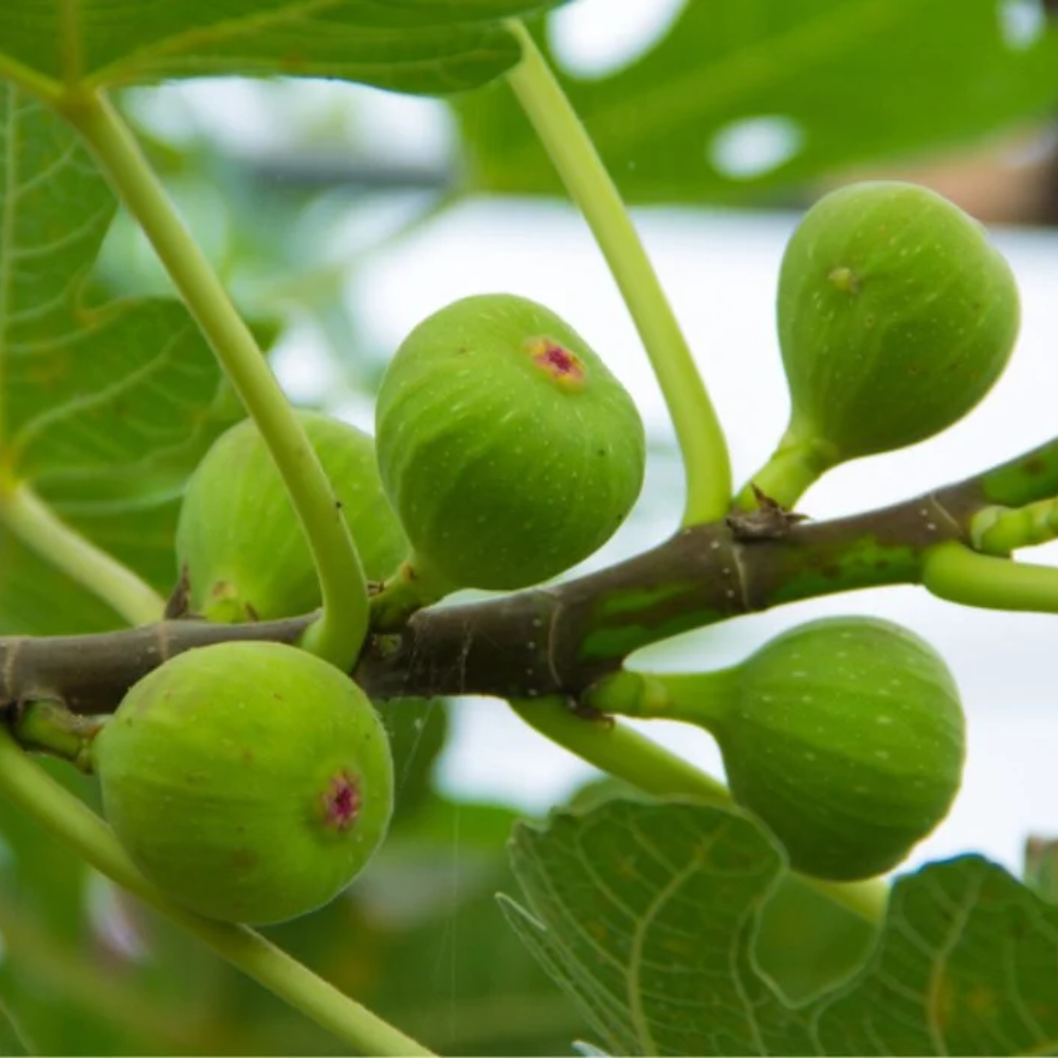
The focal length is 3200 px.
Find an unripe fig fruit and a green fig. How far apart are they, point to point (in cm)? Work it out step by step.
Unripe fig fruit: at (505, 444), depth ≈ 42.6 cm
Green fig: at (885, 327), depth ≈ 45.7 cm
Offset across the image ≈ 5.7 cm
Depth offset = 45.7 − 42.6 = 3.1 cm
Distance = √(offset across the image² + depth offset²) = √(5.7² + 3.1²) = 6.5 cm
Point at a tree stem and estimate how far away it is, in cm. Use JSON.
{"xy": [243, 377], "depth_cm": 41.6}
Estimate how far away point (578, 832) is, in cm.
42.7
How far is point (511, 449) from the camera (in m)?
0.426
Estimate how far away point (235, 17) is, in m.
0.426
